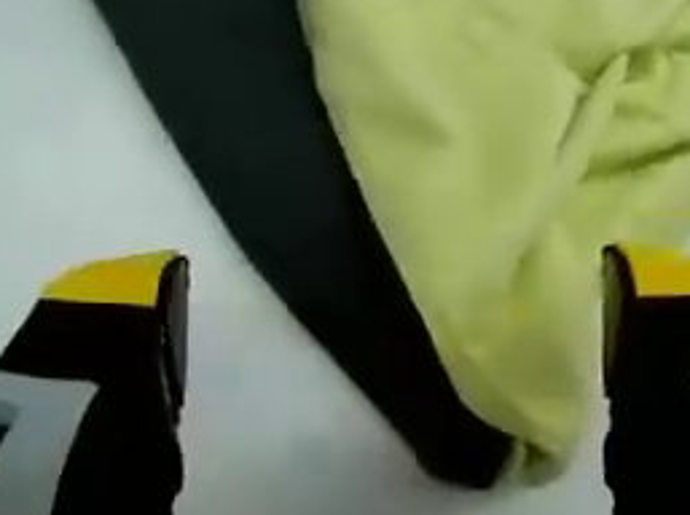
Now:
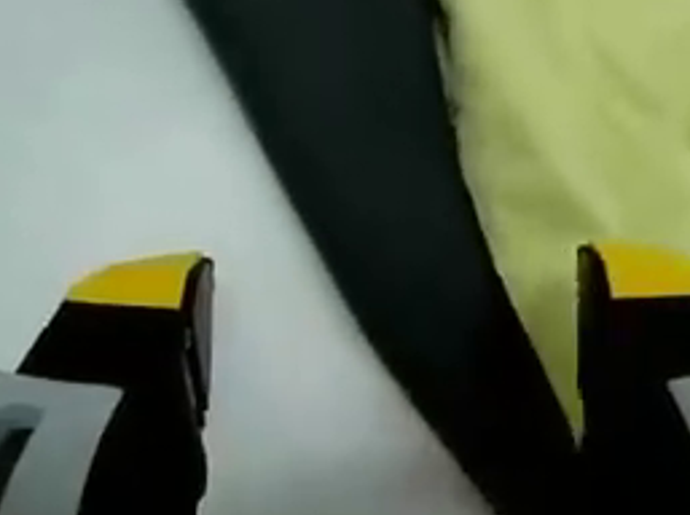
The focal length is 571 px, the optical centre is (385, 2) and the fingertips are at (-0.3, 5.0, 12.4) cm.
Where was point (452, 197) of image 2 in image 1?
[302, 112]
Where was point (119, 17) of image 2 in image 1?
out of view
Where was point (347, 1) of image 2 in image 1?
out of view
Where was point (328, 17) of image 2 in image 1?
out of view
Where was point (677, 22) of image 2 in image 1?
out of view
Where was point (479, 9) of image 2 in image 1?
out of view
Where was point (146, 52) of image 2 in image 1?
[34, 7]
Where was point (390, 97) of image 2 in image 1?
[244, 24]
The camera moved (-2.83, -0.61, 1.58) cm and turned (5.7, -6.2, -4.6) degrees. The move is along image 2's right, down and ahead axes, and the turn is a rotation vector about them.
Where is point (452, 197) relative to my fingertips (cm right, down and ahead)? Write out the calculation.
In image 1: (302, 112)
Lens distortion: small
Without the rotation = (302, 112) rotated by (-5.7, 6.2, 4.6) degrees = (352, 166)
Shift in x = 352 - 452 = -100 px
Pixels from centre = 352 - 385 = -33 px
Depth = (focal length · move right - pixels from centre · move ahead) / shift = (571 · (-2.83) - (-33) · 1.58) / (-100) = (-1615.93 - (-52.14)) / (-100) = -1563.79 / (-100) = 15.6 cm
Right of the camera ≈ 1.9 cm
Down from the camera ≈ 5.6 cm
From the fingertips = (right, down, depth) - fingertips = (1.9, 5.6, 15.6) - (-0.3, 5.0, 12.4) = (2.2, 0.6, 3.2) cm
Between the fingers? no
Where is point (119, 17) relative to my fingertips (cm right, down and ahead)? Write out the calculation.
In image 1: out of view, so can't triangulate
Depth by eye ≈ 17.1 cm
Right of the camera ≈ -8.6 cm
Down from the camera ≈ 0.5 cm
From the fingertips = (right, down, depth) - fingertips = (-8.6, 0.5, 17.1) - (-0.3, 5.0, 12.4) = (-8.3, -4.5, 4.7) cm
Between the fingers? no
